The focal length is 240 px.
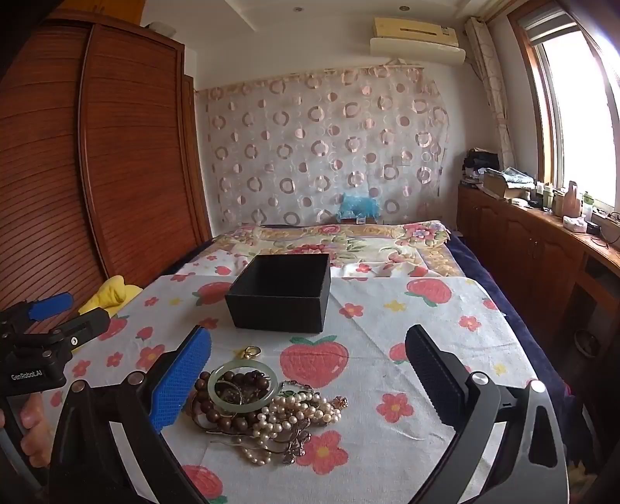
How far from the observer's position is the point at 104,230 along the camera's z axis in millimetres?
696

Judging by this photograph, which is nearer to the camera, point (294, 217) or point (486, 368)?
point (486, 368)

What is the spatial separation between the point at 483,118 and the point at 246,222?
2.61 m

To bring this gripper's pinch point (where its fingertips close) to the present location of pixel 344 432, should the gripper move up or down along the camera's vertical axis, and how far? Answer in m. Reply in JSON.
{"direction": "down", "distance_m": 0.116}

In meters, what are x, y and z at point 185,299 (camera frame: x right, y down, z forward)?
(-0.232, 0.072, 0.402)

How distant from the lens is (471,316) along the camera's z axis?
0.28 metres

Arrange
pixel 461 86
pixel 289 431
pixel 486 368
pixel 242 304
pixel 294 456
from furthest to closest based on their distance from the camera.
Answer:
pixel 461 86 > pixel 242 304 > pixel 486 368 > pixel 289 431 > pixel 294 456

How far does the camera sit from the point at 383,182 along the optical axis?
1991 millimetres

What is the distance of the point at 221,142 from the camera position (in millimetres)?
2011

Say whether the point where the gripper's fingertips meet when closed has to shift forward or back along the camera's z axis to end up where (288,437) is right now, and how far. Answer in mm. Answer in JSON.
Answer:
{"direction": "forward", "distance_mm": 40}

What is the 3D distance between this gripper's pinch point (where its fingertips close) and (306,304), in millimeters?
154

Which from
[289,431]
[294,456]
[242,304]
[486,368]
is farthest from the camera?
[242,304]

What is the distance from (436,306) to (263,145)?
211.1 cm

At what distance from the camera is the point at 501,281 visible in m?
1.24

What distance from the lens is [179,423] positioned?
6.99 inches

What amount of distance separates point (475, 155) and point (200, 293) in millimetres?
2192

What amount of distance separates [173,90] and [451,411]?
1622mm

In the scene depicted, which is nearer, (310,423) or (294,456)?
(294,456)

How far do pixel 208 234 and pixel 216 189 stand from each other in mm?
477

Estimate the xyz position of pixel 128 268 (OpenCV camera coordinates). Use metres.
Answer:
(-0.796, 0.030, 0.830)

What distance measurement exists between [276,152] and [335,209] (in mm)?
754

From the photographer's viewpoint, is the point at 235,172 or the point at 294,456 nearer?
the point at 294,456

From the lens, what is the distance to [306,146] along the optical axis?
195.2cm

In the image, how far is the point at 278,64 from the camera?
164.3cm

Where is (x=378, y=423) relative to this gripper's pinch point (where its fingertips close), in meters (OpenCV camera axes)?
(0.062, 0.112, 0.047)

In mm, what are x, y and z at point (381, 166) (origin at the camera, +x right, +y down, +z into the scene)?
(647, -840, 1936)

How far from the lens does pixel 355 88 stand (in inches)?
64.96
